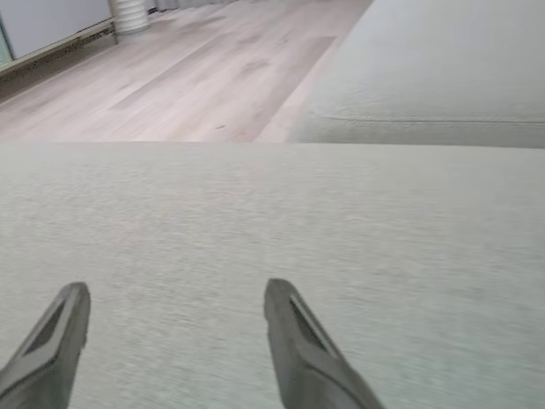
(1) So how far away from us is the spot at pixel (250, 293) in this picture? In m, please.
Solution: About 0.20 m
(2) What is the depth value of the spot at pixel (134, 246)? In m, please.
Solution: About 0.24 m
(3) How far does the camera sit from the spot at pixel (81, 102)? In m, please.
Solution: About 1.86 m
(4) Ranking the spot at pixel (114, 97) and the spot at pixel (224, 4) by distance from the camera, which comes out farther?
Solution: The spot at pixel (224, 4)
